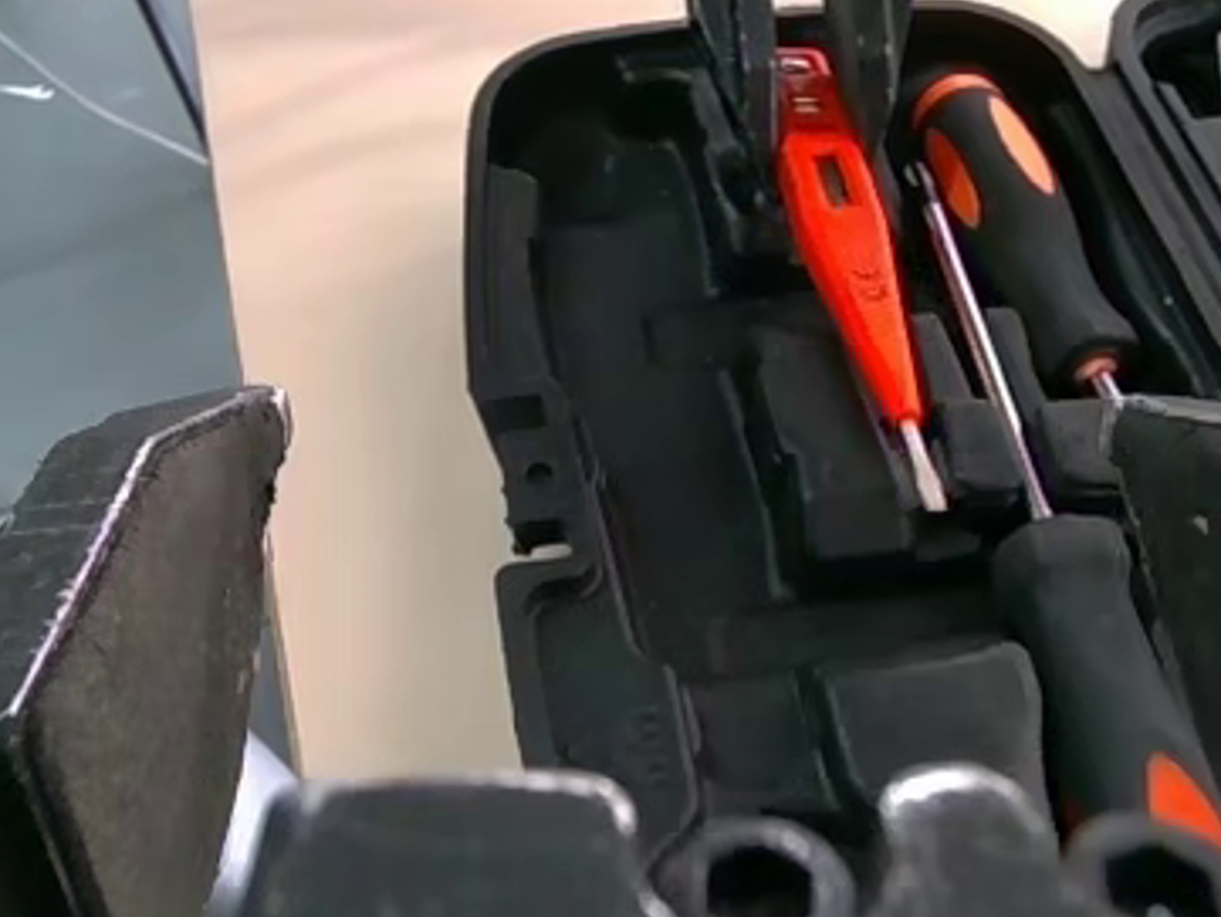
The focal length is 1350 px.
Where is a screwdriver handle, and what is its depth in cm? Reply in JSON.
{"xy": [999, 181], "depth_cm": 28.3}
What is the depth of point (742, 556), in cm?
24.8
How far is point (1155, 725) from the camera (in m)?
0.21
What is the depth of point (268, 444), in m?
0.10
